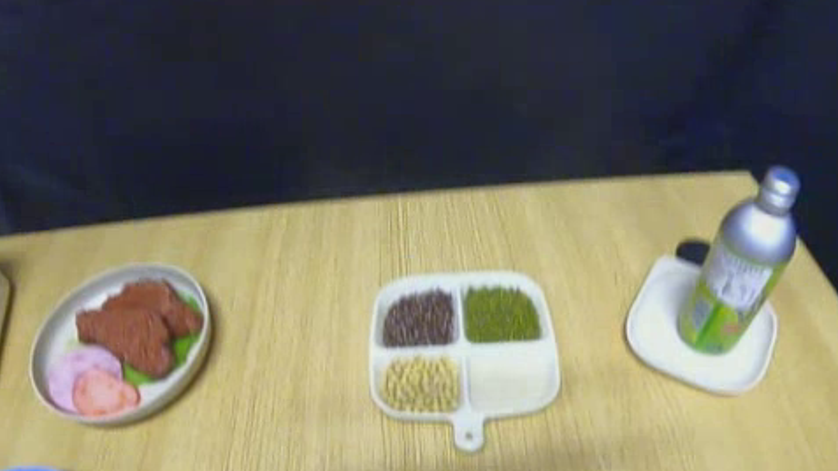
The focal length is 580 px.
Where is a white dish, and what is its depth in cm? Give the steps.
Location: (506, 369)
Edges: (369, 366), (557, 356)
Apparent span = sqrt((557 - 369)^2 + (366 - 356)^2) = 188 px
Real span: about 15.6 cm
Distance from the camera = focal length * real span / apparent span = 580 * 15.6 / 188 = 48.1 cm
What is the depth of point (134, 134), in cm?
70.5
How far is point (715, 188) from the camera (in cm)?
61.9
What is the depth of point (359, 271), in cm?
58.8
